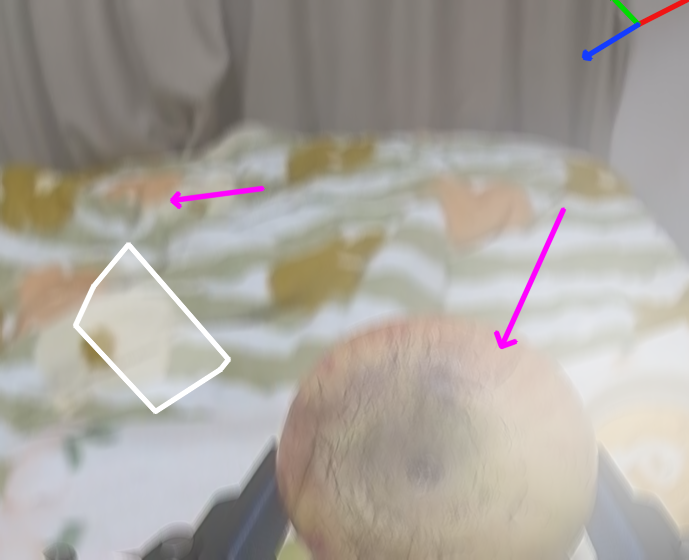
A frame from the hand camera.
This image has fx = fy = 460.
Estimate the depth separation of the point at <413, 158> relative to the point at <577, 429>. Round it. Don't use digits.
Ninety-eight centimetres.
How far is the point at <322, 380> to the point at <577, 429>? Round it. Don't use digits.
Five centimetres.
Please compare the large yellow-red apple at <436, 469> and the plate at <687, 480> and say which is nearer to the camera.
The large yellow-red apple.
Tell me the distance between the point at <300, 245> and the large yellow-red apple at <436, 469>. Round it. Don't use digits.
Seventy-six centimetres.
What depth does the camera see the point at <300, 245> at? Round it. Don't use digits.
Eighty-two centimetres.
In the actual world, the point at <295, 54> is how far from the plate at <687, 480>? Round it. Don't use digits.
One hundred twenty-nine centimetres.
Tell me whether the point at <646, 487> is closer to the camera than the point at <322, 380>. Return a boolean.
False
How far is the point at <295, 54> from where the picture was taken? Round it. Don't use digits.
One hundred eighteen centimetres.
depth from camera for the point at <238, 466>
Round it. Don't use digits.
Thirty-one centimetres.
